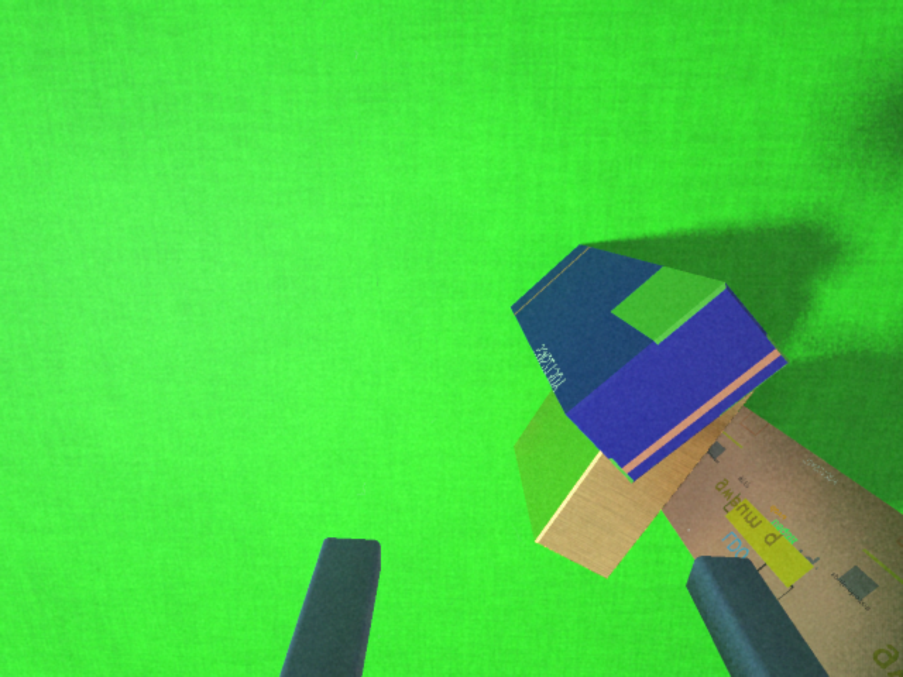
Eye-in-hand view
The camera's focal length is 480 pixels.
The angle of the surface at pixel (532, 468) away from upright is 0°.
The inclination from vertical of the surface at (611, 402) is 90°.
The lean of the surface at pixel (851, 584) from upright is 0°.
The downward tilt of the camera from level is 75°.
